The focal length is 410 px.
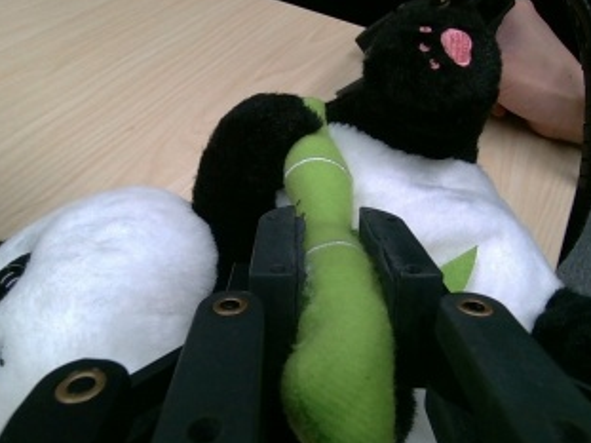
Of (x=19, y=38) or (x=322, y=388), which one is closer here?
(x=322, y=388)

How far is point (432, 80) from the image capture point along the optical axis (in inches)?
5.17

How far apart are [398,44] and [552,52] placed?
0.213 m

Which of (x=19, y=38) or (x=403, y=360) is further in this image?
(x=19, y=38)

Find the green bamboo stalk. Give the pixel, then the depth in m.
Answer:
[337, 308], 0.074 m

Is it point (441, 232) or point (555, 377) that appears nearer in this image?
point (555, 377)

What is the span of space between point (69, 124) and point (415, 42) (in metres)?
0.276

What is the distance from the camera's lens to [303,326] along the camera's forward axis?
0.243ft

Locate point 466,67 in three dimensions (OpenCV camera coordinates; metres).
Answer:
(0.054, -0.049, 0.131)

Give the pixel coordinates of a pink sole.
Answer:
(458, 46)

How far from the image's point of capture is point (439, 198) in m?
0.116

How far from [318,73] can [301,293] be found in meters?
0.325

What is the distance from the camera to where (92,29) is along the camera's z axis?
402 mm

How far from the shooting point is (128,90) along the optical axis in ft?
1.116

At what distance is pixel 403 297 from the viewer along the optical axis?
0.074 metres

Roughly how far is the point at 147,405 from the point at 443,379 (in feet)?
0.160

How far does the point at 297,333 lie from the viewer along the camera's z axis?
7.4cm

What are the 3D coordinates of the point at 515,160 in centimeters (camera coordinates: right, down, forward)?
(16.2, -4.5, 30.4)

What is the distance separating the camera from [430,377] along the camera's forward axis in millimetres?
75
